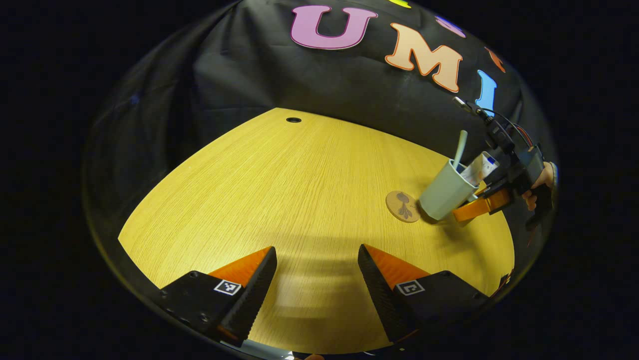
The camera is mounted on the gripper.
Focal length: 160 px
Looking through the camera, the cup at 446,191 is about 20.8 cm away.
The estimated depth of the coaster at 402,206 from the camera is 28.6 cm.
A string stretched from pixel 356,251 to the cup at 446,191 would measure 18.7 cm.
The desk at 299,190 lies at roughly 27.5 cm from the camera.
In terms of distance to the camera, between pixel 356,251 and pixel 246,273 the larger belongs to pixel 356,251.
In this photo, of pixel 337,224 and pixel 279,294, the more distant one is pixel 337,224.
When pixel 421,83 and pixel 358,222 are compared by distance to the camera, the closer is pixel 358,222.
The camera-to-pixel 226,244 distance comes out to 17.1 cm.
